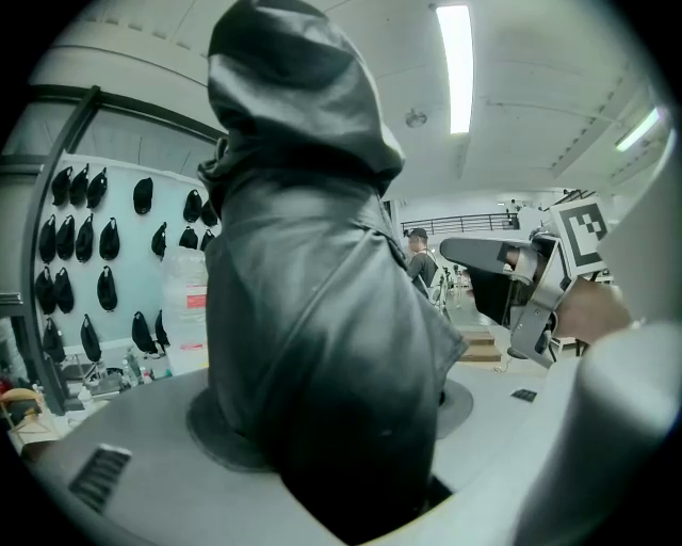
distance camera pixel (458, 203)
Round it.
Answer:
19 feet
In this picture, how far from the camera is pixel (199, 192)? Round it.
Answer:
3 feet
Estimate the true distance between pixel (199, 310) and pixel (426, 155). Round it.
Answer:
10 feet
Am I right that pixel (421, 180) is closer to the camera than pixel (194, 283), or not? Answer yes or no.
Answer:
No
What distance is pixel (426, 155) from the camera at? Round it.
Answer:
6 feet
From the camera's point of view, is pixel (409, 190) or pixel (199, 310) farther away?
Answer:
Pixel (409, 190)
